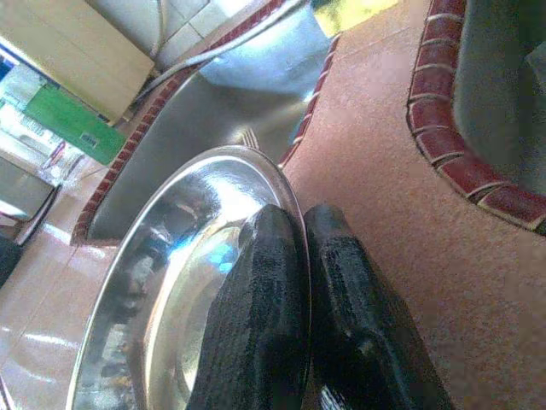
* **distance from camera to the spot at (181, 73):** 0.580 meters
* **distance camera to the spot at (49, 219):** 0.661 meters
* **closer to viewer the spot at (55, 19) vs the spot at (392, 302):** the spot at (392, 302)
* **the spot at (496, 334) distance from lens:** 0.088 meters
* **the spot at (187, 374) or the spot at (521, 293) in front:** the spot at (521, 293)
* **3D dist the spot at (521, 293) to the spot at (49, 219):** 0.756 meters
